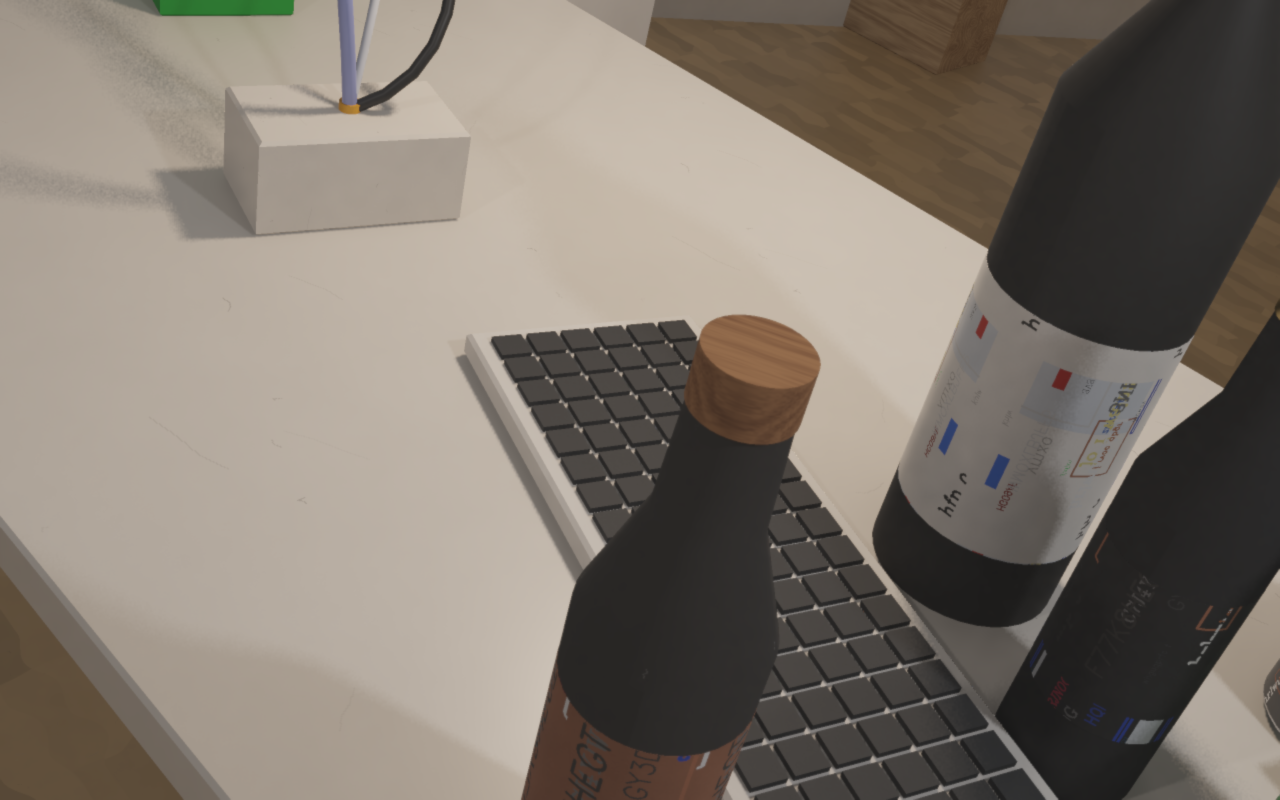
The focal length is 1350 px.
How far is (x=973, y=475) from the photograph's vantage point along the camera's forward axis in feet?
1.865

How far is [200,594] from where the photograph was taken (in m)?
0.530

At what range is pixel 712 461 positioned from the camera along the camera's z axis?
327 millimetres

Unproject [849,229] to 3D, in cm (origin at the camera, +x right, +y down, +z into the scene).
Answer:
(13.8, -11.2, 88.9)

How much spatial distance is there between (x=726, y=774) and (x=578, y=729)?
48 millimetres

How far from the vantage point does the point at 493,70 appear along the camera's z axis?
3.190 ft

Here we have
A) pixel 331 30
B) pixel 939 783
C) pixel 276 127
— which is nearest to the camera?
pixel 939 783

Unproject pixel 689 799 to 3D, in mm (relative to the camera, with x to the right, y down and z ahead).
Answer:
(14, 114, 384)

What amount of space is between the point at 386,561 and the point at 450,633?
47 mm

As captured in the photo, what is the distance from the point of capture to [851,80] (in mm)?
3284

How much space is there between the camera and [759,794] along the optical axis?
487 mm

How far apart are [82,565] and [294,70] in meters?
0.475

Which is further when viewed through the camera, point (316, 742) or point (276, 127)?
point (276, 127)

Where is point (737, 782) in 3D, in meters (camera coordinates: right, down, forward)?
(0.036, 0.140, 0.493)

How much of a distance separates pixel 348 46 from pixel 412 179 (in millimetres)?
81

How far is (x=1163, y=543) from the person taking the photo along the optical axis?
465 mm

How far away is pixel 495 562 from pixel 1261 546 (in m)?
0.298

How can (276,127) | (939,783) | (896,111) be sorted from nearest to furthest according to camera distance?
(939,783), (276,127), (896,111)

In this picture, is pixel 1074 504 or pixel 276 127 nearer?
pixel 1074 504

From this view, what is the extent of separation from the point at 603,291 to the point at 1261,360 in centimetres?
40.0

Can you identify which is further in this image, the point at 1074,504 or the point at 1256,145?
the point at 1074,504

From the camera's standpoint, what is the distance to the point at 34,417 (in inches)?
23.23

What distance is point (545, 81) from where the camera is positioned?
97.5 cm
